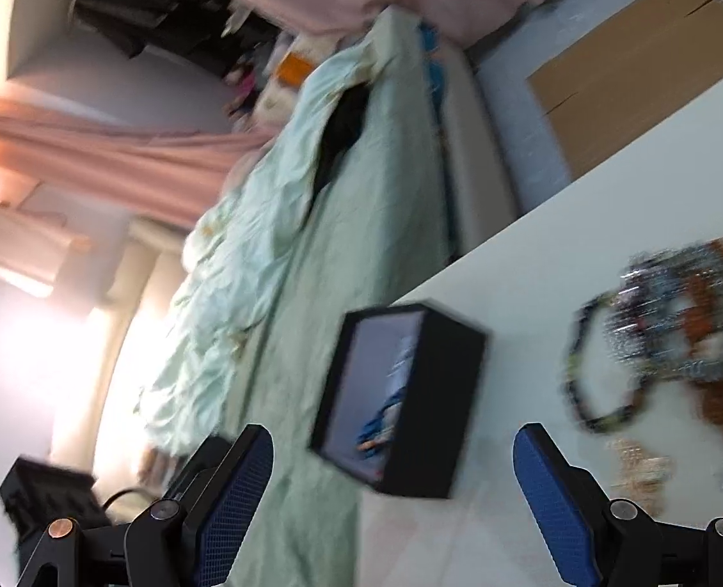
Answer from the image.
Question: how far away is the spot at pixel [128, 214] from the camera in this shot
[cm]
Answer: 229.7 cm from the camera.

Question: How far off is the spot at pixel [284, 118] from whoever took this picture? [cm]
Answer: Depth: 171.8 cm.

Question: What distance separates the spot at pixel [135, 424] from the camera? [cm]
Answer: It's roughly 127.2 cm from the lens.

